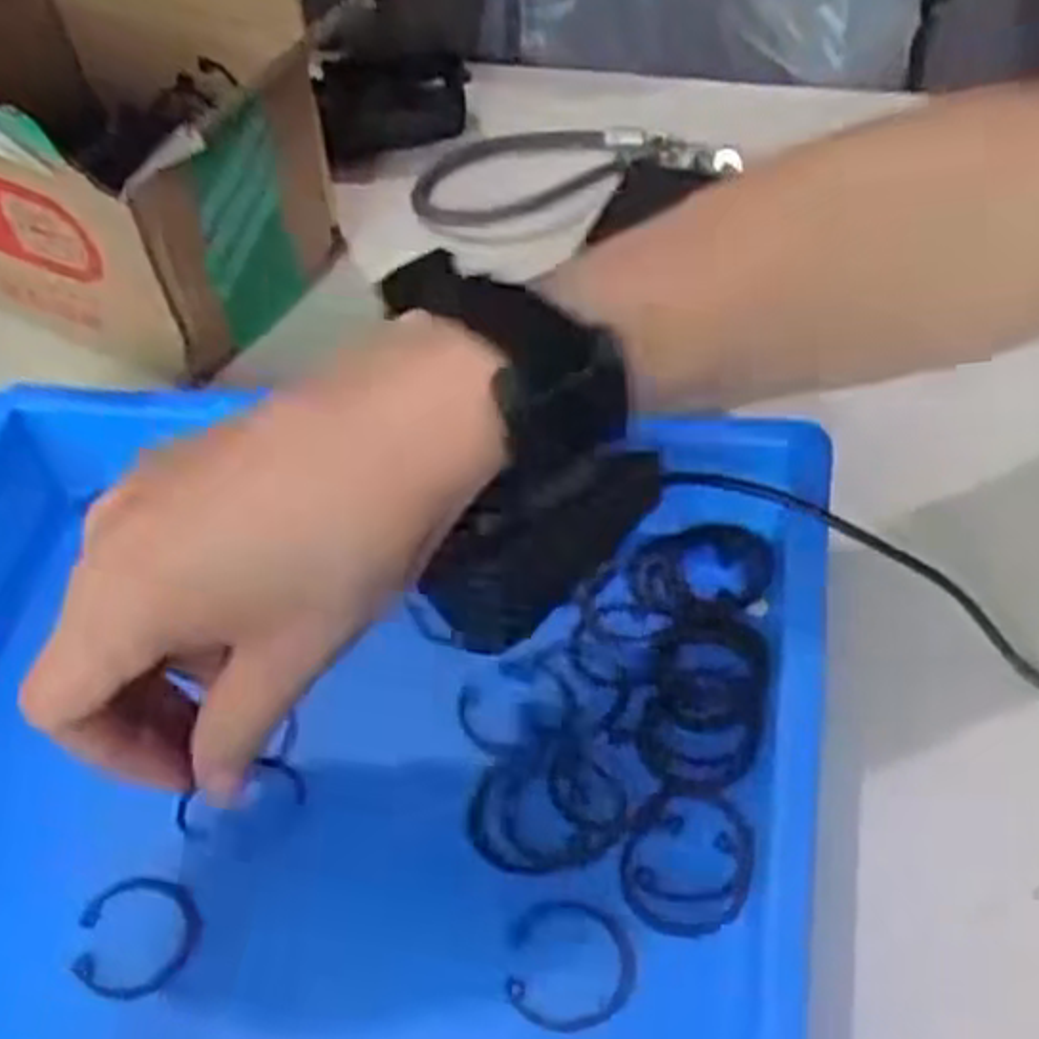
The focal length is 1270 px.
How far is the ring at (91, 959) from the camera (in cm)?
36.6
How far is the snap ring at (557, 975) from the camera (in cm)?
35.0
